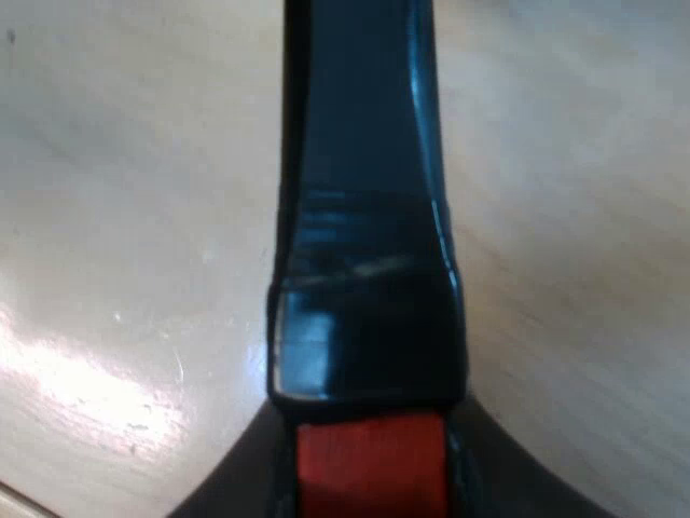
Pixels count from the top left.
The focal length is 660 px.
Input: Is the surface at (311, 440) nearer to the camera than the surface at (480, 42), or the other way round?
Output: the surface at (311, 440)
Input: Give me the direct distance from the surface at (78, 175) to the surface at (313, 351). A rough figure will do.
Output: 177 millimetres
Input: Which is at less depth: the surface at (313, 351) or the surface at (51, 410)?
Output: the surface at (313, 351)
